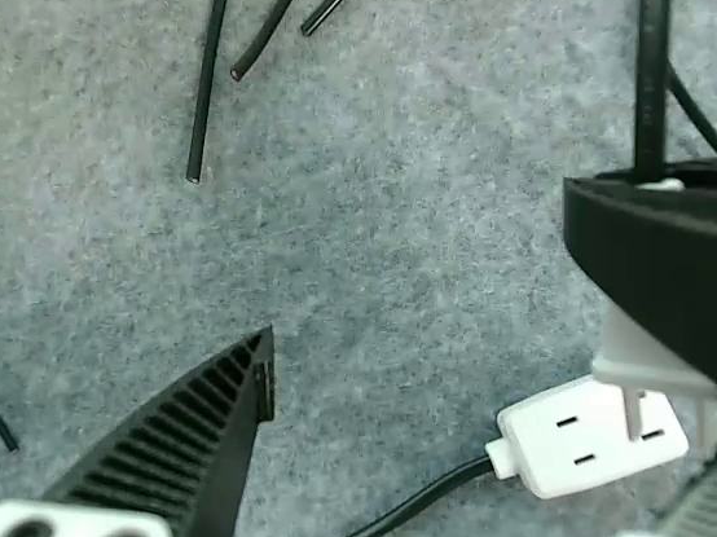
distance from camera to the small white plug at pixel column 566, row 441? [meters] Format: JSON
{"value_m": 0.18}
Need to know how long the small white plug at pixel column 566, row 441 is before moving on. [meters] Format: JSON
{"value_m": 0.06}
